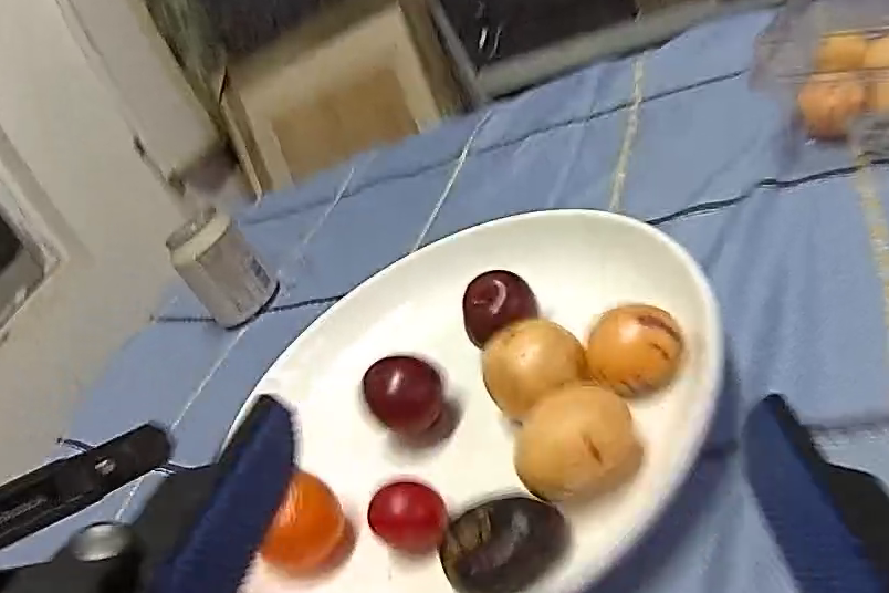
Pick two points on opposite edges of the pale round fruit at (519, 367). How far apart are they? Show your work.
True size: about 4.3 cm
Edge pixels: (487, 390), (570, 334)
Size in the image = sqrt((570 - 487)^2 + (390 - 334)^2) = 100 px
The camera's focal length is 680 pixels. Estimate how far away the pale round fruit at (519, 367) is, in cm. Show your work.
Depth = focal length * true size / size in the image = 680 * 4.3 / 100 = 29.2 cm
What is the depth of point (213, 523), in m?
0.079
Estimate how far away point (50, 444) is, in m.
1.144
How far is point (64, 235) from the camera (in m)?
1.280
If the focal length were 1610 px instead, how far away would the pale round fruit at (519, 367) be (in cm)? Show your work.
Depth = focal length * true size / size in the image = 1610 * 4.3 / 100 = 69.2 cm
